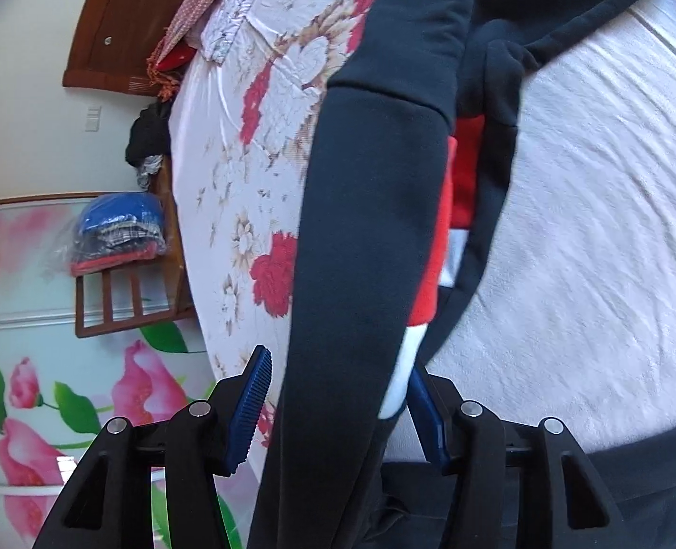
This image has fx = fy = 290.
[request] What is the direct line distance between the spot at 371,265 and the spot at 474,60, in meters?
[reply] approx 0.128 meters
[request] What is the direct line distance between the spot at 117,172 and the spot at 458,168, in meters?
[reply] approx 2.009 meters
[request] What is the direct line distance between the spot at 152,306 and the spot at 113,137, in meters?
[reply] approx 1.101 meters
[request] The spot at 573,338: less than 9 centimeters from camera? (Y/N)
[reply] N
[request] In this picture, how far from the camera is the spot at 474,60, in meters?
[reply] The spot at 474,60 sits about 0.113 meters away.
